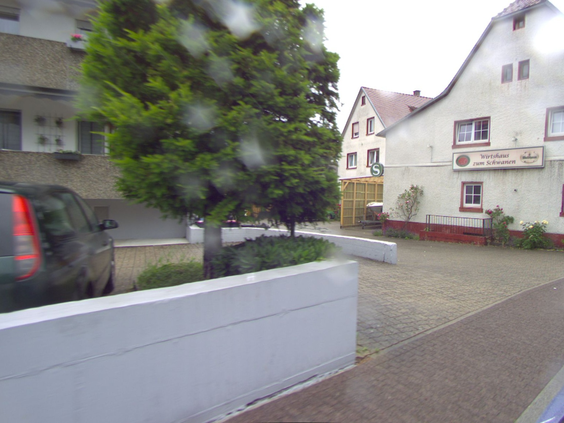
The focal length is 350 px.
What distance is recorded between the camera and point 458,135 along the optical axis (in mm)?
15875

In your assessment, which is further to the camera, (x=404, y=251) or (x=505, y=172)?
(x=505, y=172)

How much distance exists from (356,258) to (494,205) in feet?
31.8

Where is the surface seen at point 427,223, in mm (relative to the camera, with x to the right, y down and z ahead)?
(7133, 578, 16809)

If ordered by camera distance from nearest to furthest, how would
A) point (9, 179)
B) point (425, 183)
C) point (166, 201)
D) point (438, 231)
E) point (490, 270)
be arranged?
1. point (166, 201)
2. point (490, 270)
3. point (9, 179)
4. point (438, 231)
5. point (425, 183)

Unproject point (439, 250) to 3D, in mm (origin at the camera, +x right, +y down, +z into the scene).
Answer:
(5664, 1344, 12365)

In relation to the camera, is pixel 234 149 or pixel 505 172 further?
pixel 505 172

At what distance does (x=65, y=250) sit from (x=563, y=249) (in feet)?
50.3

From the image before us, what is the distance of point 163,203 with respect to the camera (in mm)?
2894

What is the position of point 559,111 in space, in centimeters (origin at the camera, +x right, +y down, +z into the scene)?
(1076, -372, 1303)

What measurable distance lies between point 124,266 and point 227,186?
16.8ft

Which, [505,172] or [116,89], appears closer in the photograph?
[116,89]

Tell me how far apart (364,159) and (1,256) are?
2906cm

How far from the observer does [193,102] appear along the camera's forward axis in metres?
2.71

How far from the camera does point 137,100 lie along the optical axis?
279 cm

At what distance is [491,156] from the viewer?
14.4 m

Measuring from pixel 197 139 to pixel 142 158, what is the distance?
1.41 feet

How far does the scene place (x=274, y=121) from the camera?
9.75 feet

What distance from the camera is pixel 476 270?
7.41 meters

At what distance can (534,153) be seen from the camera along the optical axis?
13228 millimetres

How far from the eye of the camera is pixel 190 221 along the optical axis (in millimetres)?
2751

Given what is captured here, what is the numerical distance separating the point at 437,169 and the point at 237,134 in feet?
51.8

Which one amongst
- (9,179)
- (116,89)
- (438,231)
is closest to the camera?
(116,89)
